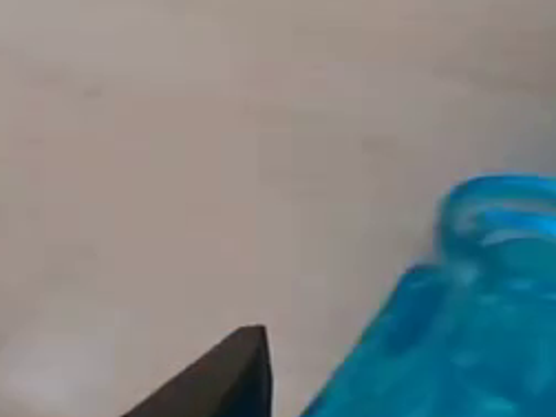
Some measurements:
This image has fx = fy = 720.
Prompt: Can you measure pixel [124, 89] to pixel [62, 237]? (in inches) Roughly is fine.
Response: 2 inches.

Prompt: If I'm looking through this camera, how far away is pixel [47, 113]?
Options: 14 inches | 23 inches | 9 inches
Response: 9 inches

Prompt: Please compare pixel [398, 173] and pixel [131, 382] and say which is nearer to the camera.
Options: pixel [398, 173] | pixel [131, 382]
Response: pixel [398, 173]

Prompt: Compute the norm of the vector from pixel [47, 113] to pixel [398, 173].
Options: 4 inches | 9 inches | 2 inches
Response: 4 inches

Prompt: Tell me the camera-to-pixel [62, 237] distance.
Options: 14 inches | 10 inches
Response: 10 inches

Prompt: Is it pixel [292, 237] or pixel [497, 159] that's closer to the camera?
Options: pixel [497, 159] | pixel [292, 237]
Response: pixel [497, 159]

